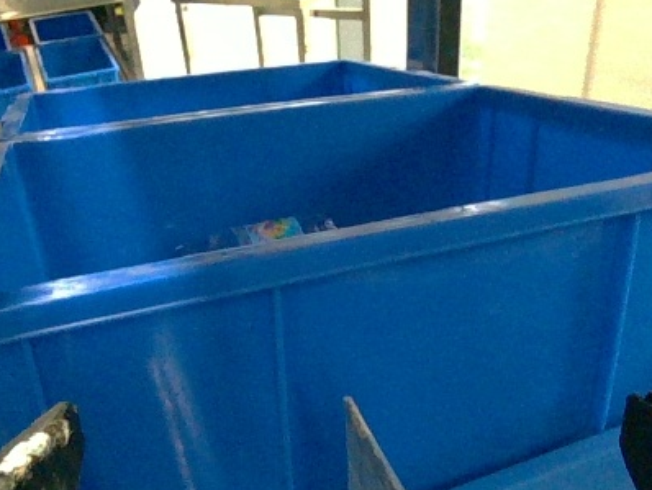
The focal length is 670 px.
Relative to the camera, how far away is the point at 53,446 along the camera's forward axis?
0.085m

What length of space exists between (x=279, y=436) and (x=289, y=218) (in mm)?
364

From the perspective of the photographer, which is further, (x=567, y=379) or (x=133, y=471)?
(x=567, y=379)

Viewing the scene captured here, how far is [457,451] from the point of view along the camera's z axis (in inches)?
13.83

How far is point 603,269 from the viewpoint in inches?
13.52

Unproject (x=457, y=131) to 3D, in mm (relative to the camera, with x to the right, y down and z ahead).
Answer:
(135, -116, 693)

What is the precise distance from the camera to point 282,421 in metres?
0.300

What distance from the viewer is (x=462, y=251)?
306 millimetres

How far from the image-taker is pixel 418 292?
0.304 meters

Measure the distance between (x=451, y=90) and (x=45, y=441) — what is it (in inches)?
25.36

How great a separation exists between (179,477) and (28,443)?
0.747 feet

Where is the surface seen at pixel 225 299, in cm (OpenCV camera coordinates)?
(-4.1, 2.2, 26.7)

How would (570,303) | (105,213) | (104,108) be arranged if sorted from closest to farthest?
(570,303) → (105,213) → (104,108)

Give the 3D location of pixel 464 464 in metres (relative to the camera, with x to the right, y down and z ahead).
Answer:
(0.075, 0.120, 0.356)

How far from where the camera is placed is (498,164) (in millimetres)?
657

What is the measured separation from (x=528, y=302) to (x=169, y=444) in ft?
0.610

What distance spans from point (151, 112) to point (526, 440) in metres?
0.652

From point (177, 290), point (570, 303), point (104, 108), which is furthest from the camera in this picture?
point (104, 108)

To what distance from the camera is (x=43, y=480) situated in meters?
0.082

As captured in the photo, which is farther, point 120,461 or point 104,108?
point 104,108

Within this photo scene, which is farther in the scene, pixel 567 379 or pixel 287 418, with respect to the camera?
pixel 567 379

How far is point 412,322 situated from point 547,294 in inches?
3.04

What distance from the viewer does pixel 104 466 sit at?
0.909 feet
